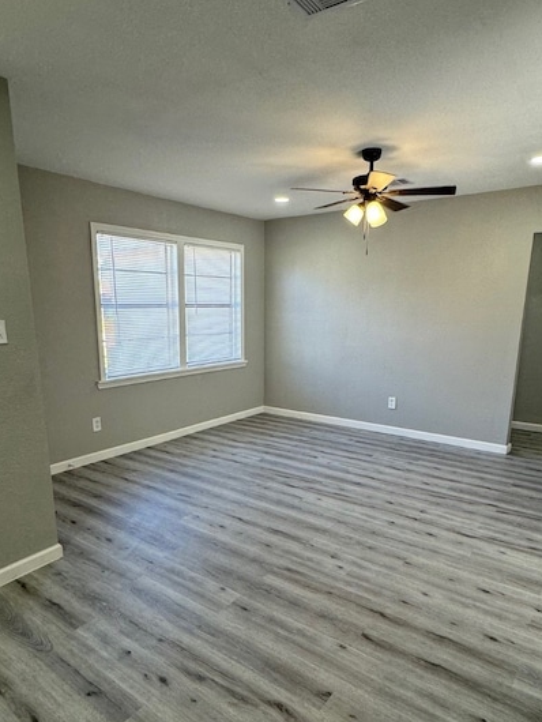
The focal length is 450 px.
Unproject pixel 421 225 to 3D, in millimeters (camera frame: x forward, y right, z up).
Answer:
(5040, 1618, 1404)

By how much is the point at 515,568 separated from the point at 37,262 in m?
4.21

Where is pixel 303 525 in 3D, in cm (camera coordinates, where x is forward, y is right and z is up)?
(309, 23, -118)

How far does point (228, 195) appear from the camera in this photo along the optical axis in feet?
15.7

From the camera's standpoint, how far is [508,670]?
1.79 metres

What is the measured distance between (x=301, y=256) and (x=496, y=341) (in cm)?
256

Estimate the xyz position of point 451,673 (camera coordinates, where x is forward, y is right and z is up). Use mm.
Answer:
(1780, 771, -1342)

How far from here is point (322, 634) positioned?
2021 millimetres

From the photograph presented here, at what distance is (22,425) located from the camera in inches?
98.4

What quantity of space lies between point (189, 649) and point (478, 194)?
4723mm

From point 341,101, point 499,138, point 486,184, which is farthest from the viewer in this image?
point 486,184

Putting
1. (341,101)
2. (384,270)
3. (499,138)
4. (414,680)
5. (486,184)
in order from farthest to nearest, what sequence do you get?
(384,270) → (486,184) → (499,138) → (341,101) → (414,680)

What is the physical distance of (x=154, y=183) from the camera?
4.34 meters

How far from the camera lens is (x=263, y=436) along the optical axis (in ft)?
17.4

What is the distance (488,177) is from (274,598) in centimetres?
385

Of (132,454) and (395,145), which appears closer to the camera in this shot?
(395,145)

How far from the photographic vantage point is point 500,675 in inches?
69.8

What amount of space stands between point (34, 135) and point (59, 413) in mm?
2211

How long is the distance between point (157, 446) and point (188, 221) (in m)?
2.49

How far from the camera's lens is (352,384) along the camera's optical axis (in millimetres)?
5681

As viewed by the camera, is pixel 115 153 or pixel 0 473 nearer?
pixel 0 473

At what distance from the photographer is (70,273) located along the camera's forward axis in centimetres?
415
